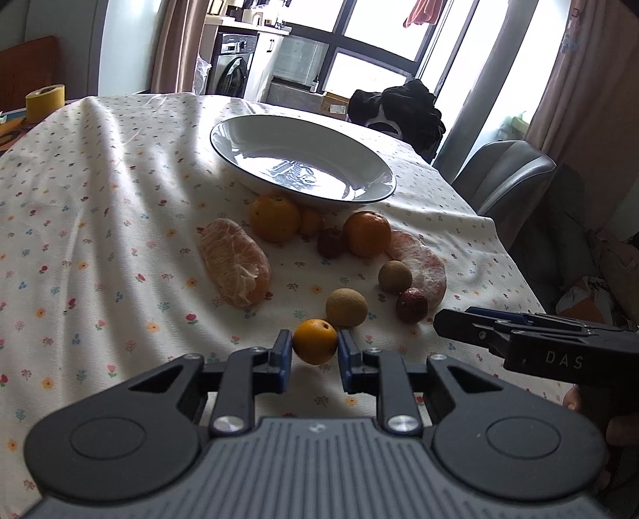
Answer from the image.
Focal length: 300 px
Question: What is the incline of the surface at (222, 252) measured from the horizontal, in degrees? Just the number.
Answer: 34

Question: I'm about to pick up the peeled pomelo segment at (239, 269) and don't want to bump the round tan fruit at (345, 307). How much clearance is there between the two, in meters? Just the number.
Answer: 0.039

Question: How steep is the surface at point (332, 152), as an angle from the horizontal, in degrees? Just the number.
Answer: 36

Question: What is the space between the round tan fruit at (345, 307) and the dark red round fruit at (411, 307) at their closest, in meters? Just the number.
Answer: 0.033

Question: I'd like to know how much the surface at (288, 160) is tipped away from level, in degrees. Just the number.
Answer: 3

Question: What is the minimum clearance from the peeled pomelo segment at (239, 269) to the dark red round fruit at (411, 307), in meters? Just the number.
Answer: 0.094

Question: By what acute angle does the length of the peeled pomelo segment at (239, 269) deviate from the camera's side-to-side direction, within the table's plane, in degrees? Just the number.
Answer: 49

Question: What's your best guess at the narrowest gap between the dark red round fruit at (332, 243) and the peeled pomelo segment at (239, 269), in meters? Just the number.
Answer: 0.058

